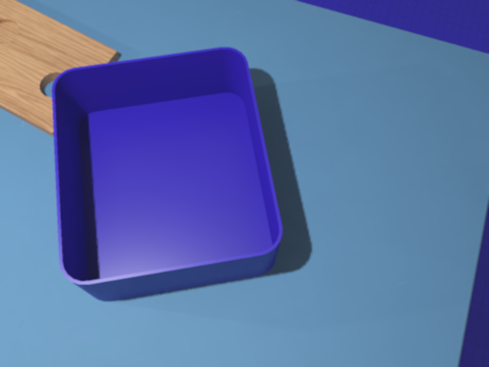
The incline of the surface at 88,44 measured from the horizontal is 0°.
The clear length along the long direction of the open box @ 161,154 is 21.0 cm.
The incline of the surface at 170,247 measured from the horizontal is 0°.
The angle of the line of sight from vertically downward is 22°.
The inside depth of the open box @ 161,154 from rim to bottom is 8.1 cm.
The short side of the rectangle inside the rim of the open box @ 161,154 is 18.6 cm.
